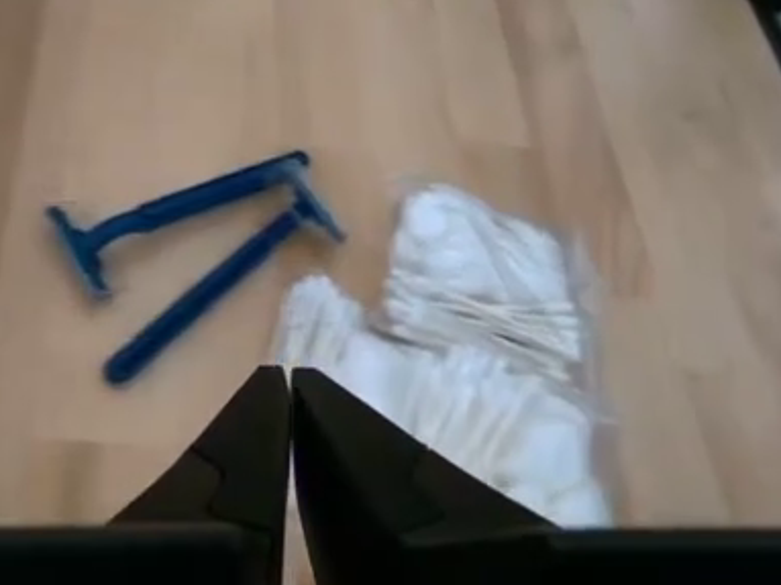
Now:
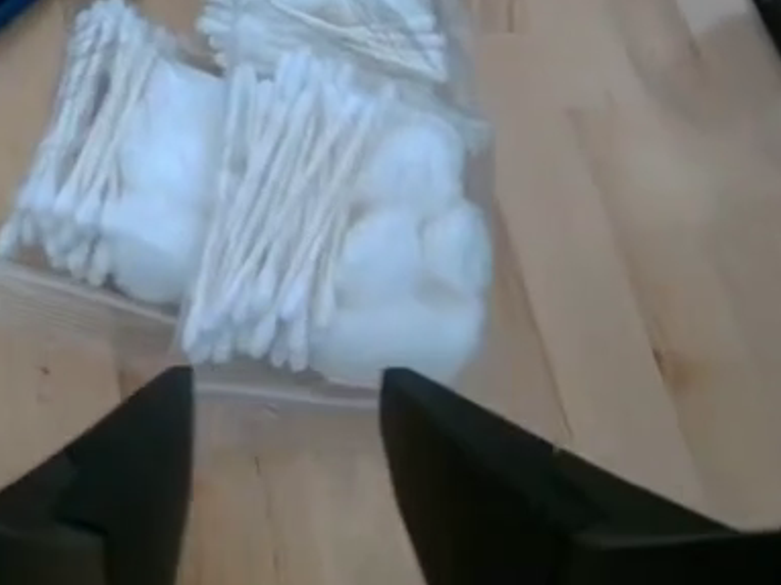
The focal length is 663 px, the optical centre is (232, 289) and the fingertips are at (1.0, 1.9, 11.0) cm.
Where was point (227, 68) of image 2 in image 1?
[405, 342]
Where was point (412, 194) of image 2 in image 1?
[546, 477]
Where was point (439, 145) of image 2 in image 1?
[571, 438]
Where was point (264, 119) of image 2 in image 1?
[435, 402]
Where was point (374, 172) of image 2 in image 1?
[515, 457]
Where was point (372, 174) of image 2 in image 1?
[514, 458]
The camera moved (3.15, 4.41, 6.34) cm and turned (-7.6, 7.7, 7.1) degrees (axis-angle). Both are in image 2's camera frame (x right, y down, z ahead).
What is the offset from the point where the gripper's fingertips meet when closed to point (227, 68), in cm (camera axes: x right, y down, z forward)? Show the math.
In image 1: (405, 342)
Lens distortion: small
With the camera's turn undone = (405, 342) rotated by (7.6, -7.7, -7.1) degrees = (312, 238)
Parallax in y = 238 - 68 = 170 px
Pixels from centre = 238 - 289 = -51 px
Depth = (focal length * move down - pixels from centre * move ahead) / parallax = (663 * 4.41 - (-51) * 6.34) / 170 = (2923.83 - (-323.34)) / 170 = 3247.17 / 170 = 19.1 cm
Right of the camera = (x - centre x) * depth / focal length = (227 - 232) * 19.1 / 663 = -0.1 cm
Down from the camera = (y - centre y) * depth / focal length = (68 - 289) * 19.1 / 663 = -6.4 cm
Offset = (right, down, depth) - fingertips = (-0.1, -6.4, 19.1) - (1.0, 1.9, 11.0) = (-1.1, -8.3, 8.1) cm
Between the fingers? no
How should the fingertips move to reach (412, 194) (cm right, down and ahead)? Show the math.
In image 1: (546, 477)
Lens distortion: small
With the camera's turn undone = (546, 477) rotated by (7.6, -7.7, -7.1) degrees = (451, 346)
Parallax in y = 346 - 194 = 152 px
Pixels from centre = 346 - 289 = 57 px
Depth = (focal length * move down - pixels from centre * move ahead) / parallax = (663 * 4.41 - 57 * 6.34) / 152 = (2923.83 - 361.38) / 152 = 2562.45 / 152 = 16.9 cm
Right of the camera = (x - centre x) * depth / focal length = (412 - 232) * 16.9 / 663 = 4.6 cm
Down from the camera = (y - centre y) * depth / focal length = (194 - 289) * 16.9 / 663 = -2.4 cm
Offset = (right, down, depth) - fingertips = (4.6, -2.4, 16.9) - (1.0, 1.9, 11.0) = (3.6, -4.3, 5.9) cm
Between the fingers? no
